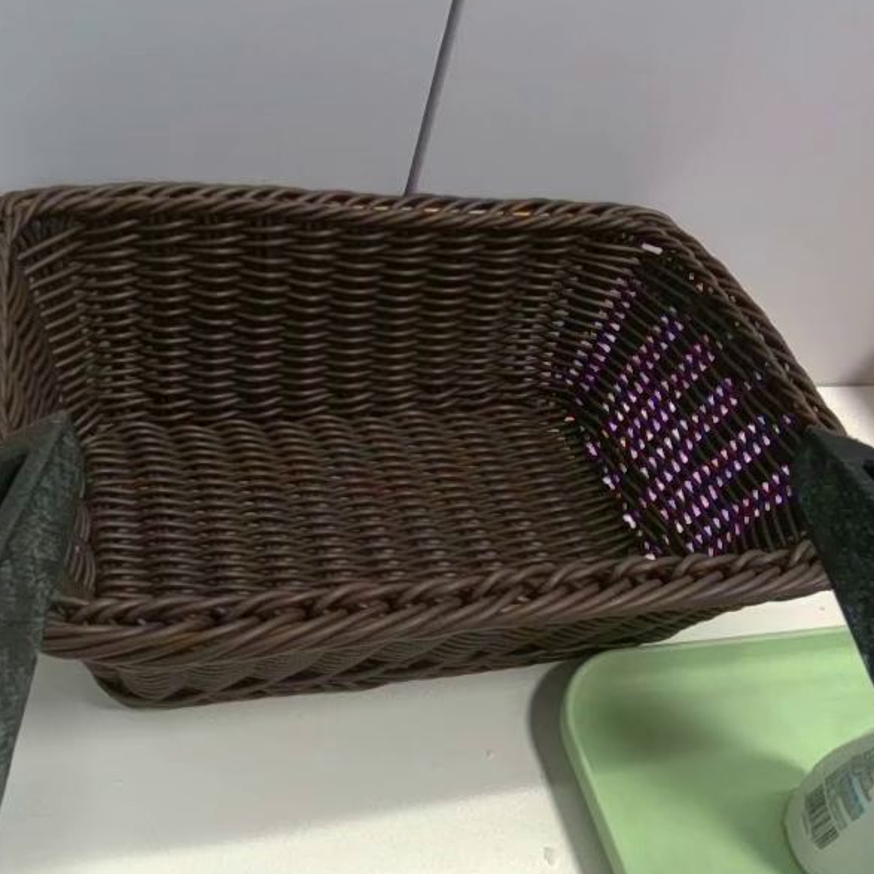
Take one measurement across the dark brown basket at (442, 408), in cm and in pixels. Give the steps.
True span ~ 18.8 cm
Edge pixels: (394, 197), (394, 679)
Span in the image = 679 - 197 = 482 px
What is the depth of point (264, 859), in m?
0.302
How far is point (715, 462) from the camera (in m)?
0.386
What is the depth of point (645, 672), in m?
0.372
